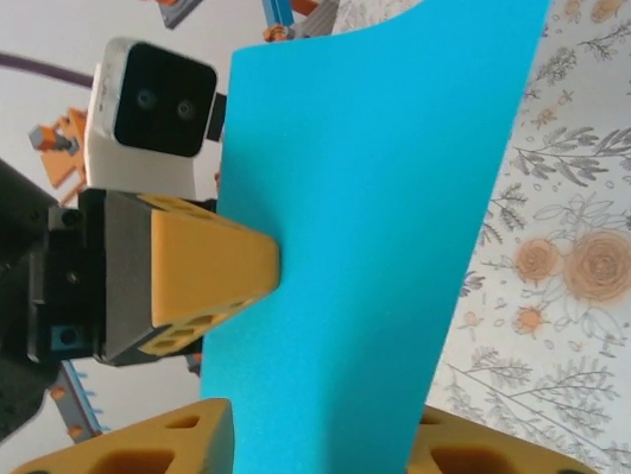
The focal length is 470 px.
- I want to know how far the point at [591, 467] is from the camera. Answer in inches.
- Roughly 9.7 in from the viewpoint.
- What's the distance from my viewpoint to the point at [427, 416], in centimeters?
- I'd say 8.1 cm.
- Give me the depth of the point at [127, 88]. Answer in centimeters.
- Depth: 18.2 cm.
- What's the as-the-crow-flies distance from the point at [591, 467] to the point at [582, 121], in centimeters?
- Roughly 20.0 cm.
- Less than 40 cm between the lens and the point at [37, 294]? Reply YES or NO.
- YES.
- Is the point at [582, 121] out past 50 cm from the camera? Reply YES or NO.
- NO.
